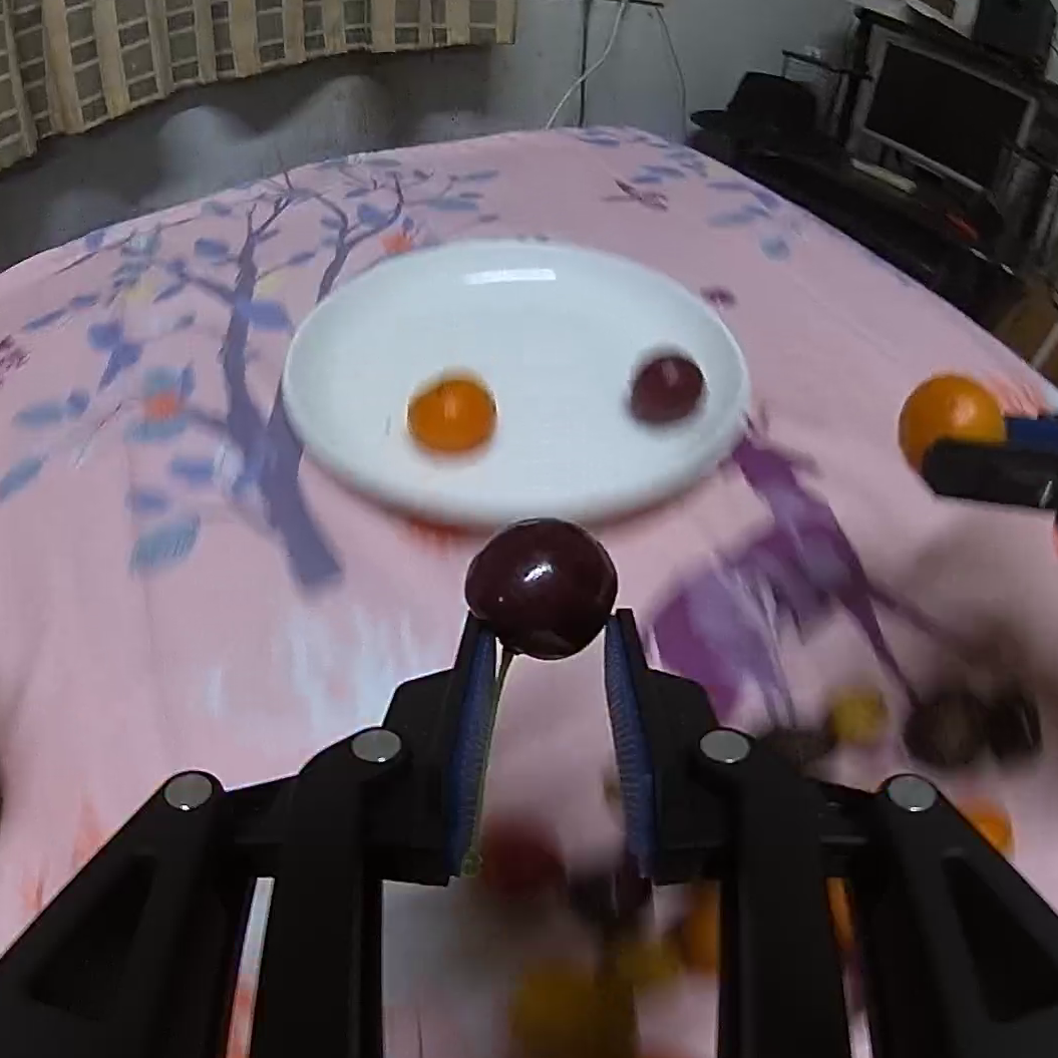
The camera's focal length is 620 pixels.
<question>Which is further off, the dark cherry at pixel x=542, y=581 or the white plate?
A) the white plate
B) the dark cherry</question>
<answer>A) the white plate</answer>
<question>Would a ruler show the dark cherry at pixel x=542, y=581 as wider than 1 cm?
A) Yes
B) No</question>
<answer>A) Yes</answer>
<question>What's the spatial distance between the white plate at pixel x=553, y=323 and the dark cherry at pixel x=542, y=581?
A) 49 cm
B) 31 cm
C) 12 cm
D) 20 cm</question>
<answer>B) 31 cm</answer>
